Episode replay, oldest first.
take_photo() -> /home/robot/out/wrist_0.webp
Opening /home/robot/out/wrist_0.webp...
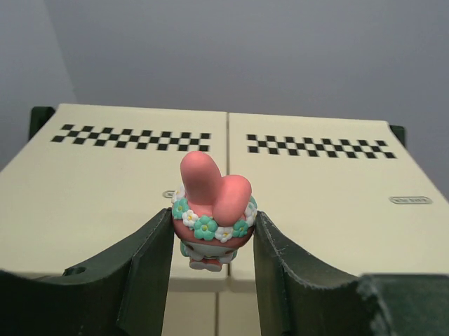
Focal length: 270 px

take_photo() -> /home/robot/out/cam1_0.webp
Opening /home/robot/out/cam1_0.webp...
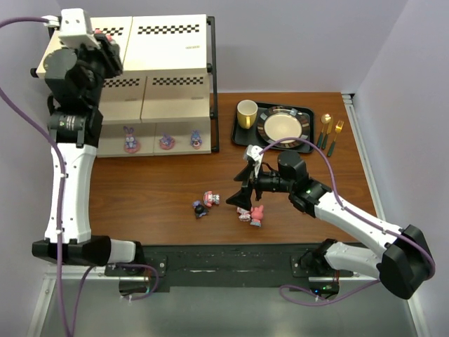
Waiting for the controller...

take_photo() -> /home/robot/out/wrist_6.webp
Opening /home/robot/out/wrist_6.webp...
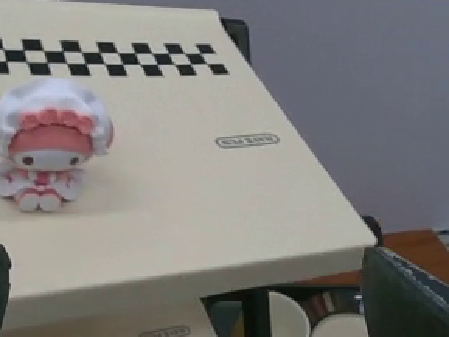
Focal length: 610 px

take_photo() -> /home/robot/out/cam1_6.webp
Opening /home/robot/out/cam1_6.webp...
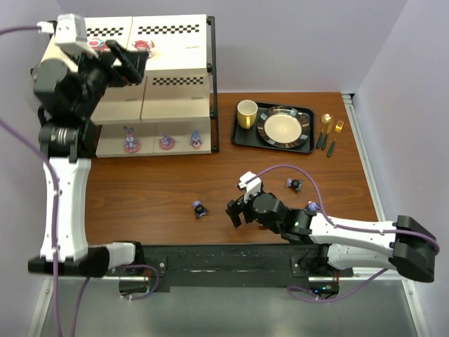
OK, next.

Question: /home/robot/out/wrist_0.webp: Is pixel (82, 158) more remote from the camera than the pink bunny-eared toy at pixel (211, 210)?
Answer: Yes.

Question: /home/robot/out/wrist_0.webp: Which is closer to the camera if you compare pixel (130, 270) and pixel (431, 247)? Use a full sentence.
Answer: From the camera's viewpoint, the closer of pixel (130, 270) and pixel (431, 247) is pixel (130, 270).

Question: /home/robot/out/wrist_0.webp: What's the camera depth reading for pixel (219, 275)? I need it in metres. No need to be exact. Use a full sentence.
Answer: Pixel (219, 275) has a depth from the camera of 0.21 m.

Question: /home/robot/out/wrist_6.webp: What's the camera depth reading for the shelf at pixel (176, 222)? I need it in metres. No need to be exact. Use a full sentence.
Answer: The camera is separated from the shelf at pixel (176, 222) by 0.30 m.

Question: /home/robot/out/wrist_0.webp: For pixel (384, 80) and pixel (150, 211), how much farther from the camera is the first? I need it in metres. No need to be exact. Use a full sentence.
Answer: The extra depth of pixel (384, 80) over pixel (150, 211) is 0.23 m.

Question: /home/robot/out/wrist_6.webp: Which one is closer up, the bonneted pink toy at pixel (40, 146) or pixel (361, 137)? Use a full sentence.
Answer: Checking the bonneted pink toy at pixel (40, 146) against pixel (361, 137), the one with less depth is the bonneted pink toy at pixel (40, 146).

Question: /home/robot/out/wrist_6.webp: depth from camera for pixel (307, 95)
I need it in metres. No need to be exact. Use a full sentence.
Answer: The distance from the camera to pixel (307, 95) is 0.75 m.

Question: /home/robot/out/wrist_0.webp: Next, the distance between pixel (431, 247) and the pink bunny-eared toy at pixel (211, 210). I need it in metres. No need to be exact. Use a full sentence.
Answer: In the real scene, pixel (431, 247) and the pink bunny-eared toy at pixel (211, 210) are separated by 0.22 m, point to point.

